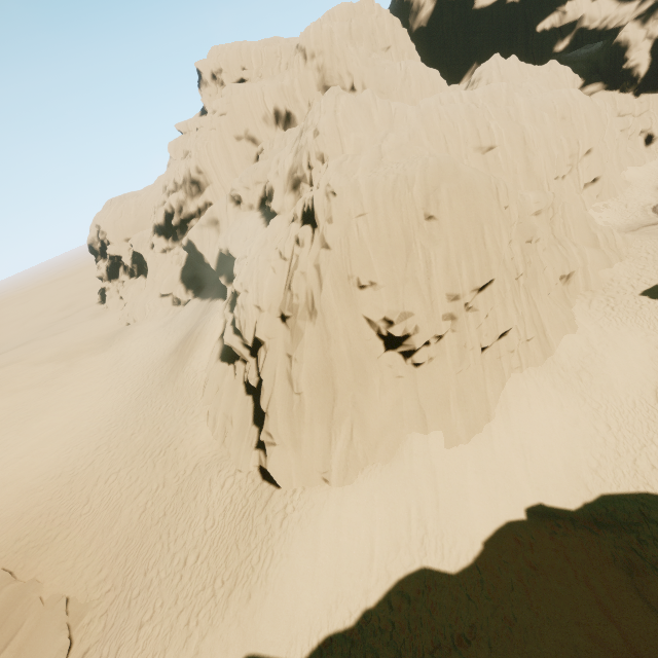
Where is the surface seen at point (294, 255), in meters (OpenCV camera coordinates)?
(-1.77, -3.77, 16.89)

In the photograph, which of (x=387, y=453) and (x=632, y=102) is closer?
(x=387, y=453)

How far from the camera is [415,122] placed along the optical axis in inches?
927

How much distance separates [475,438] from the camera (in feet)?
42.9

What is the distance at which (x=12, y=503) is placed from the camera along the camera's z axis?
16.7 metres

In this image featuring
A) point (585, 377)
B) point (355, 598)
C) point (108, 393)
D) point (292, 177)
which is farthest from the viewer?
point (108, 393)

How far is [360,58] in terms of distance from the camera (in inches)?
1474

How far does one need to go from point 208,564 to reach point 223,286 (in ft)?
74.8

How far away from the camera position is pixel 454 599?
9531mm

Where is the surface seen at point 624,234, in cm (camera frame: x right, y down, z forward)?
(2292, -730, 2552)

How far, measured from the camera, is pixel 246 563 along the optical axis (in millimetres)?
11086

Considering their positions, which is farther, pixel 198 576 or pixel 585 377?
pixel 585 377

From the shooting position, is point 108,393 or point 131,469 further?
point 108,393

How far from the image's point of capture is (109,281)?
59.8 metres

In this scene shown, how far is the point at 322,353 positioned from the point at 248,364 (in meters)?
5.82

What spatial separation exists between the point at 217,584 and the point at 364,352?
9.75m

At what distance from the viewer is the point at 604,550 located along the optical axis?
33.9 feet

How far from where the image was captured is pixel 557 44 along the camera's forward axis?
40.0m

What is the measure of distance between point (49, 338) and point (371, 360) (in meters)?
49.5

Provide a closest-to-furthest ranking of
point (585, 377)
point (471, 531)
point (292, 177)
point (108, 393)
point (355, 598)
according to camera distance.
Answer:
point (355, 598), point (471, 531), point (585, 377), point (292, 177), point (108, 393)

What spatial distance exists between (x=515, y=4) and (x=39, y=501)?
67.0 m

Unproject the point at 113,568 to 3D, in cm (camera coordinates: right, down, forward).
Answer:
(-867, 962, 1324)

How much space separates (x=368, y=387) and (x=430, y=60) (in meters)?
54.7
